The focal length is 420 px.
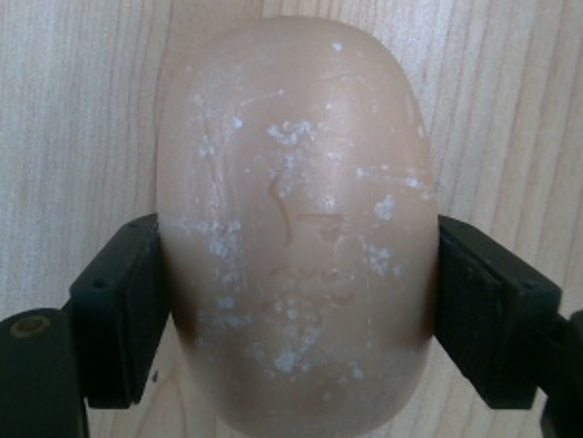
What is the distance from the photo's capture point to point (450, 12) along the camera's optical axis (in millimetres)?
101

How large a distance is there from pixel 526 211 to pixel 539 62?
0.118 feet

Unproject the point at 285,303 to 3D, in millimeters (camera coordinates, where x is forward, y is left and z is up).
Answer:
(70, 1, -14)

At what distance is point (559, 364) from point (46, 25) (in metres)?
0.124

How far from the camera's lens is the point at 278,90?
0.226 feet

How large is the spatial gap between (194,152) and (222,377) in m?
0.042

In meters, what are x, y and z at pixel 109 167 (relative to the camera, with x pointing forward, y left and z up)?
(0.100, 0.045, 0.013)

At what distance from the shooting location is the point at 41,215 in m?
0.100

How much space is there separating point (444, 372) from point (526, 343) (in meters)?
0.048

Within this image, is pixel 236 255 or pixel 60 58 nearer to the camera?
pixel 236 255

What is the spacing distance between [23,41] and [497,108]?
0.380 feet

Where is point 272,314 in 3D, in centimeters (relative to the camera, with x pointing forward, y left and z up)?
(7.0, 0.3, -1.6)

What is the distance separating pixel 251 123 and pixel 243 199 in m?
0.013

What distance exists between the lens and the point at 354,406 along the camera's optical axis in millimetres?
78

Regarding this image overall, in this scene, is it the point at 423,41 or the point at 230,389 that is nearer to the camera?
the point at 230,389

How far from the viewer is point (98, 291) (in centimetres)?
6.1

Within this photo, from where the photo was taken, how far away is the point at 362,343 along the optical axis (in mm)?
74

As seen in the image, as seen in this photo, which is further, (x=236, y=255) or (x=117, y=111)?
(x=117, y=111)

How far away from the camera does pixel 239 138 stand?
0.226 ft

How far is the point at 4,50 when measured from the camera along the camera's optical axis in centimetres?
9.5

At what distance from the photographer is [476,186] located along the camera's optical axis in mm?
107
